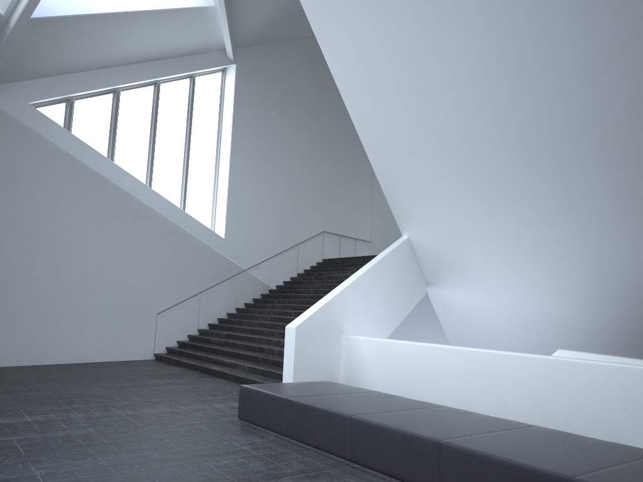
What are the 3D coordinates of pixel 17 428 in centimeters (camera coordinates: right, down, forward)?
(-368, 228, 675)

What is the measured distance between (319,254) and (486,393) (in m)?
13.4

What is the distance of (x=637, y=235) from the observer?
9359 mm

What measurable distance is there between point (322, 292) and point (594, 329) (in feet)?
24.7

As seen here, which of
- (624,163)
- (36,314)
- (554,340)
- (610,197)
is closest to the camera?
(624,163)

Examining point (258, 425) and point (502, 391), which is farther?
point (502, 391)

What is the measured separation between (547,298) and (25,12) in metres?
12.4

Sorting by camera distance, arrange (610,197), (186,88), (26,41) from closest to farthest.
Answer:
(610,197)
(26,41)
(186,88)

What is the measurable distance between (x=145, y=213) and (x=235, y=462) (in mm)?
11032

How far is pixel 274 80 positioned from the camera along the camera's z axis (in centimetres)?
2000

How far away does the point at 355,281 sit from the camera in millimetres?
12460

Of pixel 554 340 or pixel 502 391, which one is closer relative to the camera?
pixel 502 391

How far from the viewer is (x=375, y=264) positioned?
44.0ft

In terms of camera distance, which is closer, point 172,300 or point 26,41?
point 26,41

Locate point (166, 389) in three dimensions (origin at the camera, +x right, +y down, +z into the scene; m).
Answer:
(-2.88, 2.75, 10.31)

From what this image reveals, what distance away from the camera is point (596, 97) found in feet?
26.0

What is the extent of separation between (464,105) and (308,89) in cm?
1252

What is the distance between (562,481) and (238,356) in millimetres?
10176

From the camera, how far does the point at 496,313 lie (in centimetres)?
1511

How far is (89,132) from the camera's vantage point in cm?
1493

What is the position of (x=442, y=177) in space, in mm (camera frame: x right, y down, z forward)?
(2629, -1373, 12111)

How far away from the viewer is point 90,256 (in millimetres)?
14184

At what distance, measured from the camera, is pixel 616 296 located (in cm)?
1094
